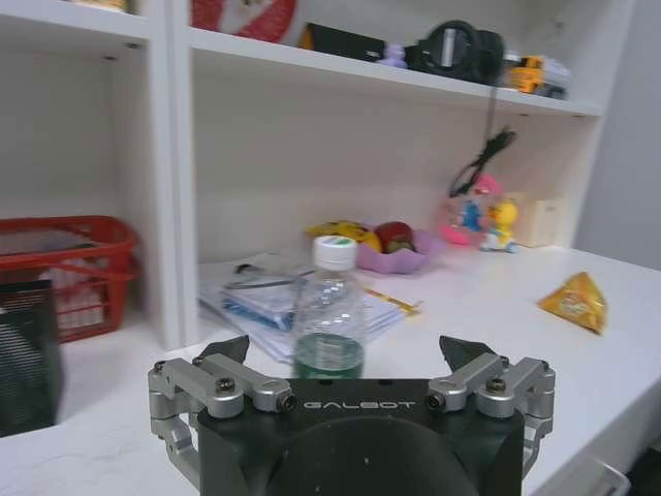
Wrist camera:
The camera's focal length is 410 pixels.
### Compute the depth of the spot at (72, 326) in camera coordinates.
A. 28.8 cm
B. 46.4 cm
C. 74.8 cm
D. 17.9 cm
B. 46.4 cm

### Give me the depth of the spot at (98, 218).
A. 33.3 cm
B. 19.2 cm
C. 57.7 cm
C. 57.7 cm

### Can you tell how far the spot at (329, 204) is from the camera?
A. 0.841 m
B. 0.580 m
A. 0.841 m

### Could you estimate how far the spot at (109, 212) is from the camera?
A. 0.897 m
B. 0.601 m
B. 0.601 m

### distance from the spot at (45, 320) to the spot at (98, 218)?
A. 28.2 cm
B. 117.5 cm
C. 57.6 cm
A. 28.2 cm

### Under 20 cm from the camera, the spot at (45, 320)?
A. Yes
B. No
B. No

